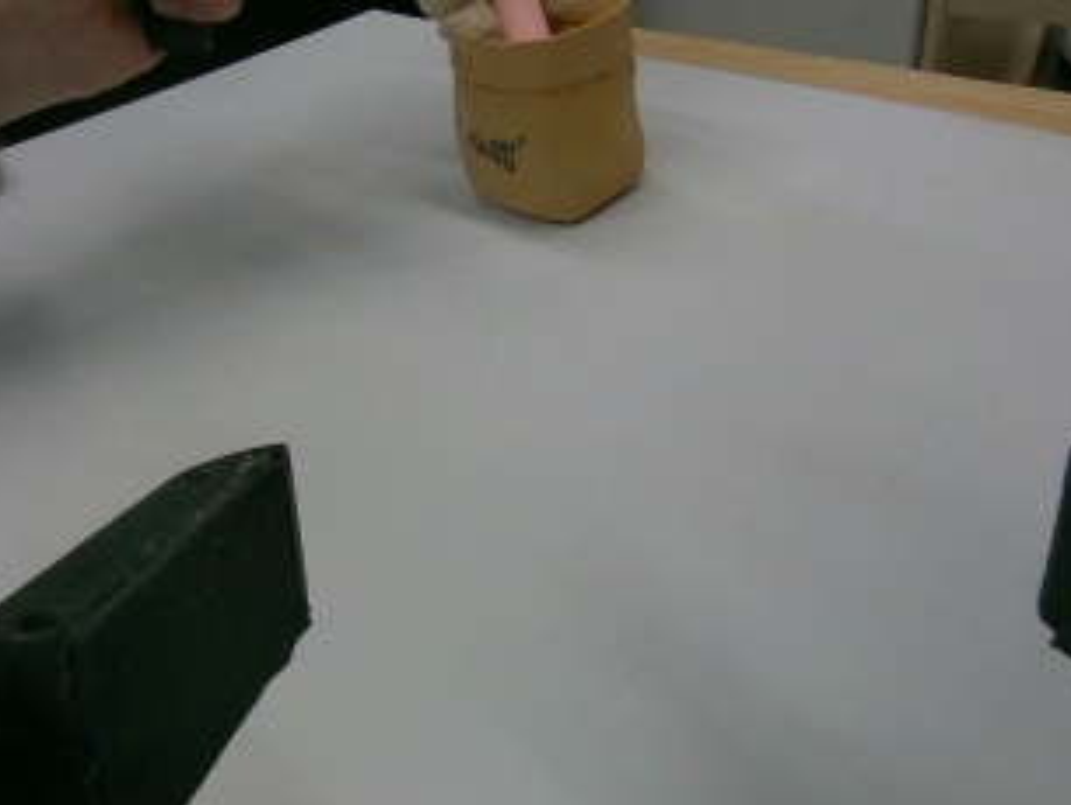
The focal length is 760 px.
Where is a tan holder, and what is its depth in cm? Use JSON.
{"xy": [547, 99], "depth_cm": 29.3}
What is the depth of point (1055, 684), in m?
0.158
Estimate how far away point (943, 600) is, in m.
0.176
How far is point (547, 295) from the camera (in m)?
0.292
